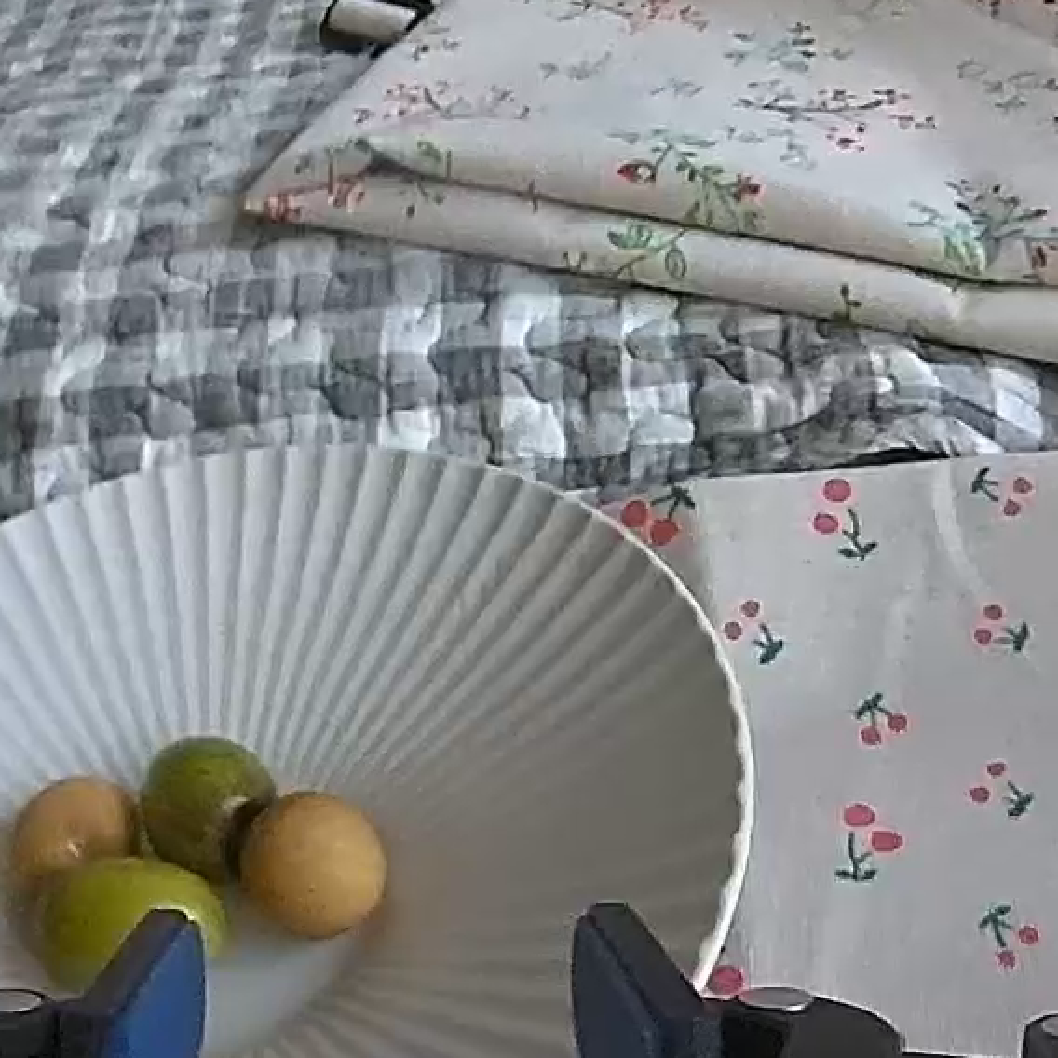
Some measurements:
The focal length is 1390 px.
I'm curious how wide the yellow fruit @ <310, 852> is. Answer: 27 millimeters.
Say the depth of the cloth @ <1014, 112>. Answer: 375 millimeters.
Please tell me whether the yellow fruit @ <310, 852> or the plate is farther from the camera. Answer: The plate.
